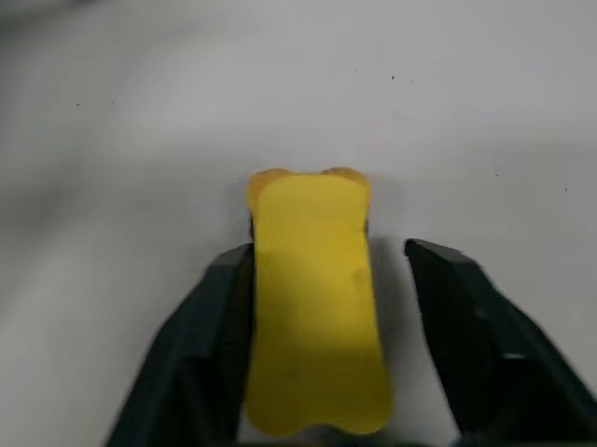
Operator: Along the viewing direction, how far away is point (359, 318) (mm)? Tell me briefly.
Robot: Around 88 mm.
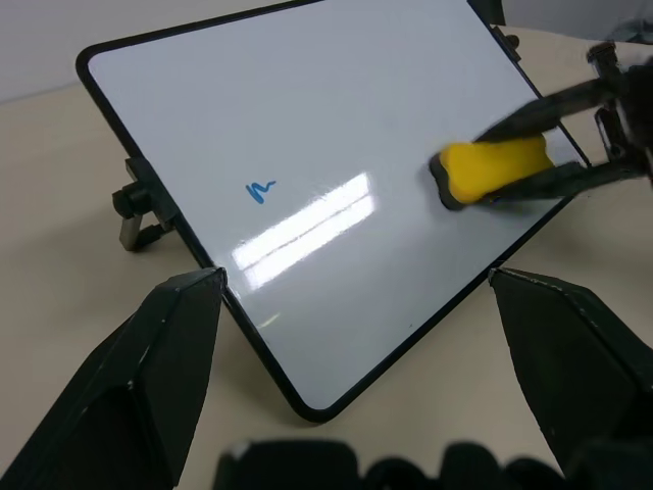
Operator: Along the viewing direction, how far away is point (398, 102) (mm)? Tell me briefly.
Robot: Around 242 mm.
